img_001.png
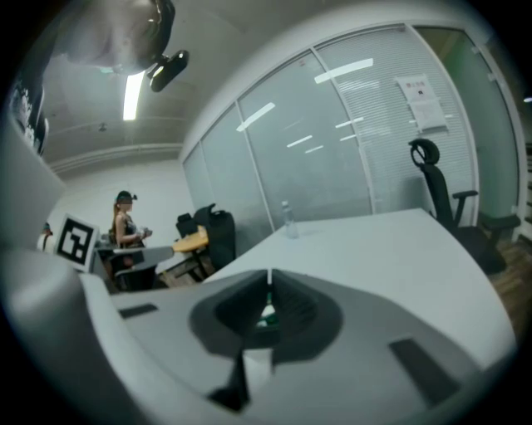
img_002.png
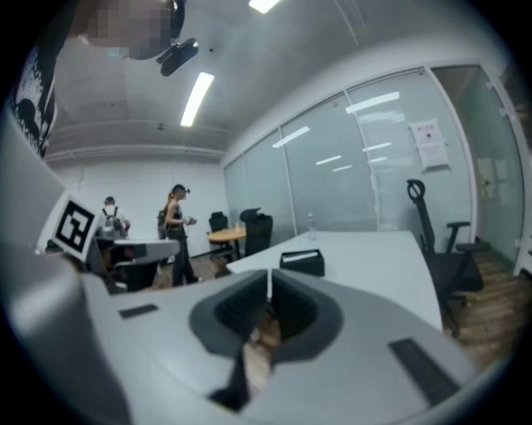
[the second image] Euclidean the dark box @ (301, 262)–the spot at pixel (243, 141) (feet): 9.7
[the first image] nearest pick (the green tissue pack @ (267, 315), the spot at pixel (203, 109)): green tissue pack @ (267, 315)
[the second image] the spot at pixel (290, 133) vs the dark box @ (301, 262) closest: dark box @ (301, 262)
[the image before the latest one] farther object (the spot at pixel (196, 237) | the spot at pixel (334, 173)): spot at pixel (196, 237)
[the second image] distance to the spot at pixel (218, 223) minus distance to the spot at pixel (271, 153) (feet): 3.7
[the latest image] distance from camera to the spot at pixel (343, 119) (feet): 3.8
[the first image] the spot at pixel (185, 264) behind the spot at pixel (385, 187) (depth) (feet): 5.8
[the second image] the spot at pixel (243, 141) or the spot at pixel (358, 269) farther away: spot at pixel (243, 141)
